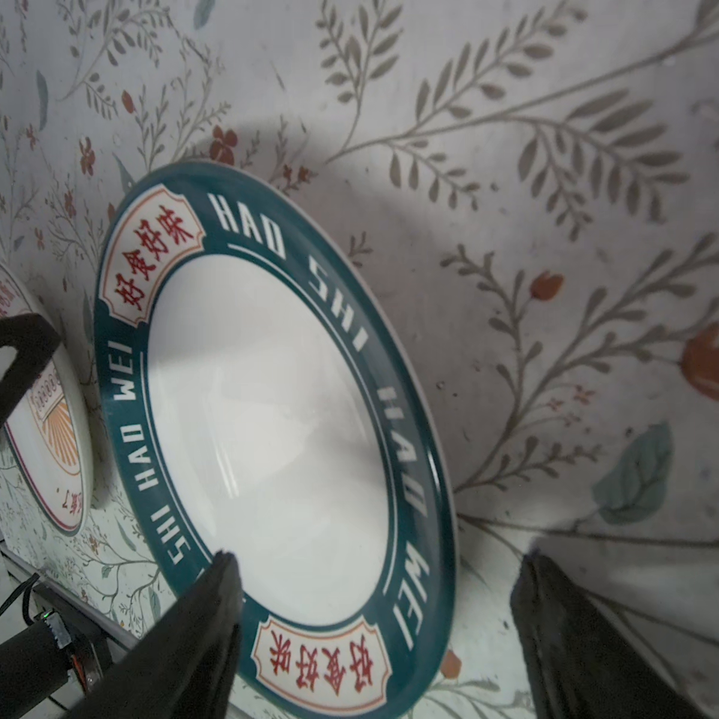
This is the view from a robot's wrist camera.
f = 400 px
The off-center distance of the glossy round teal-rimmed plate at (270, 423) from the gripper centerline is 4.0 cm to the left.
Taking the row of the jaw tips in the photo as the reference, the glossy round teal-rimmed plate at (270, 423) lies above it.
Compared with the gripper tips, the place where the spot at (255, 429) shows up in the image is higher.
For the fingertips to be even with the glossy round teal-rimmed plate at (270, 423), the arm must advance 5.3 cm.
